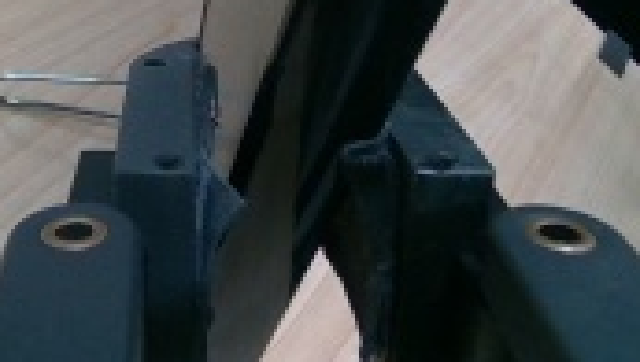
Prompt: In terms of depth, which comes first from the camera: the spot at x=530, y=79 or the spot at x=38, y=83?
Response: The spot at x=38, y=83

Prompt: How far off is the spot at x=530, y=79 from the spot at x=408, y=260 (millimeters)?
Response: 434 mm

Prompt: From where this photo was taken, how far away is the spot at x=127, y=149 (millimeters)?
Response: 82 mm

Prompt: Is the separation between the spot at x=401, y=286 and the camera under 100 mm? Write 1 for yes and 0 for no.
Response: 1

